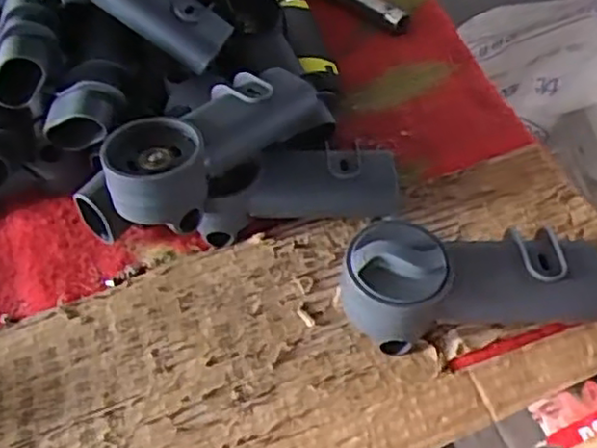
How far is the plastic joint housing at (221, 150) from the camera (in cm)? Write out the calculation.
Edges: (117, 213), (300, 76)
Real span: about 16.6 cm
Span in pixels = sqrt((300 - 117)^2 + (213 - 76)^2) = 229 px
Focal length: about 680 px
Distance from the camera = focal length * real span / span in pixels = 680 * 16.6 / 229 = 49.3 cm
